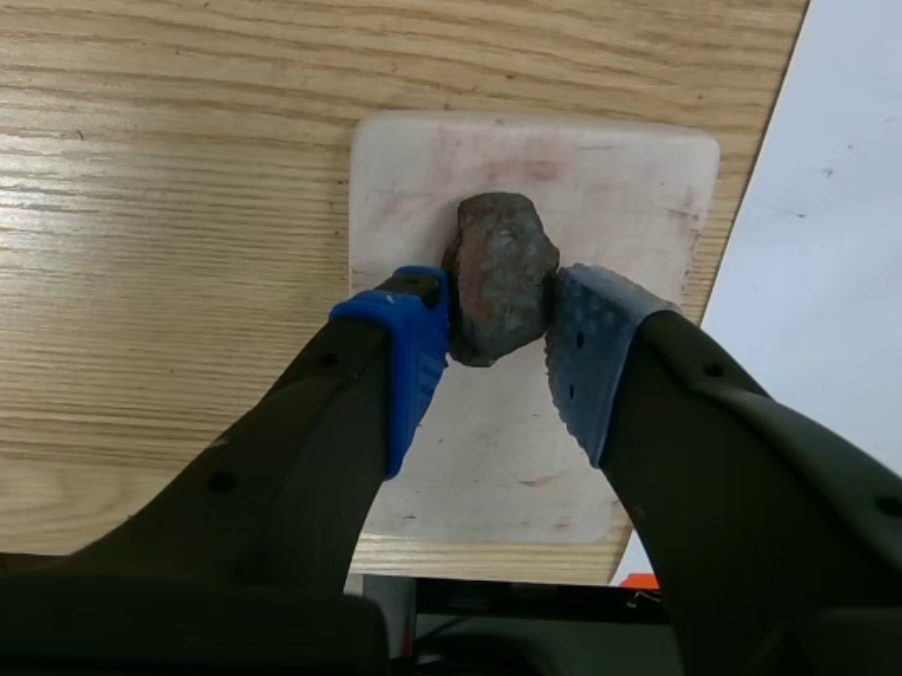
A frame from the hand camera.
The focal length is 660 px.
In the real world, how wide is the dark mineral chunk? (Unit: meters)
0.019 meters
